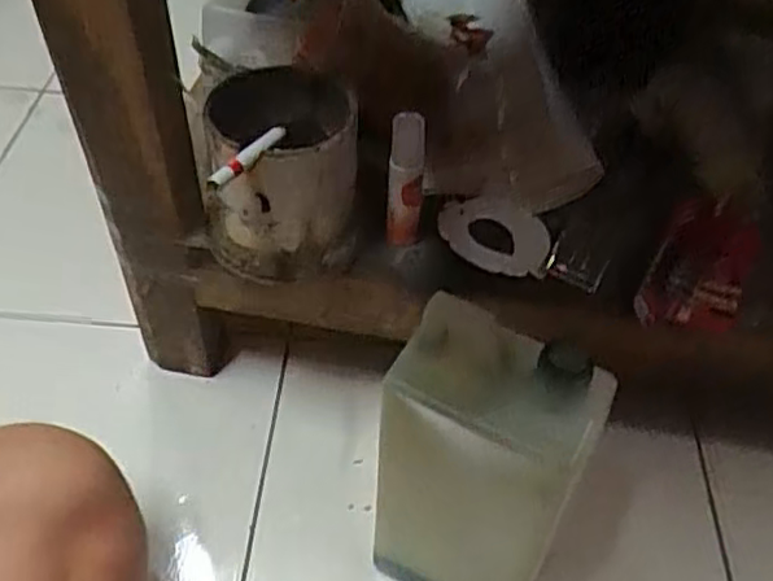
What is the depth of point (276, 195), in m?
0.414
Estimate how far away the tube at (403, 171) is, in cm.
45.6
